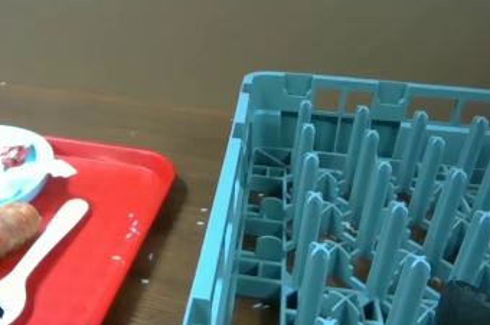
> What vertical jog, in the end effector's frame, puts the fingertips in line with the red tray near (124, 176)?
167 mm down.
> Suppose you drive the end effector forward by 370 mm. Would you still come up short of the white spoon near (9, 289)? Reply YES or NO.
NO.
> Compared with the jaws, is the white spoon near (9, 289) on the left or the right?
Left.
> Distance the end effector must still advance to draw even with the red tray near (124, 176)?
339 mm.
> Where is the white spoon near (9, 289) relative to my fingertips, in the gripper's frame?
142 mm left, 161 mm down and 172 mm forward.
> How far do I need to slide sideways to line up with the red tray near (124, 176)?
93 mm left.
